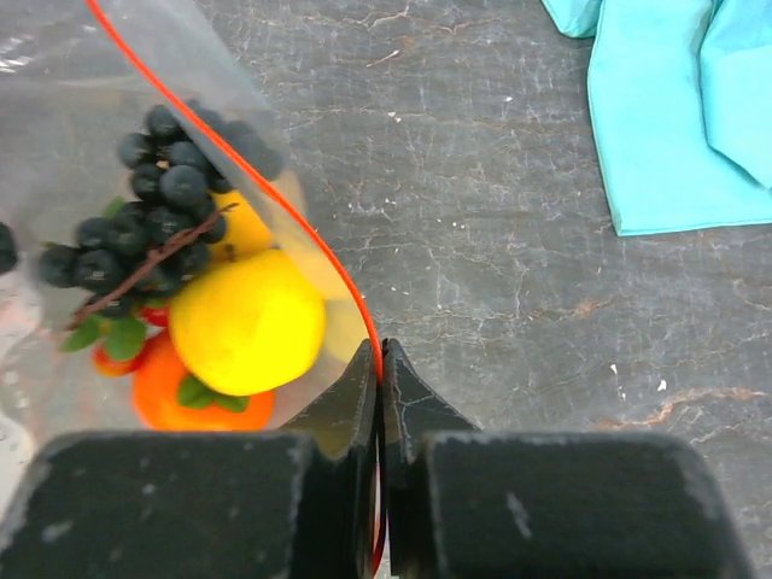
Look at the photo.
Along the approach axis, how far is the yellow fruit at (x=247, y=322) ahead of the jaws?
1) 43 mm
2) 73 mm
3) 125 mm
1
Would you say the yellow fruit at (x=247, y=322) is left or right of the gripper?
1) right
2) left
2
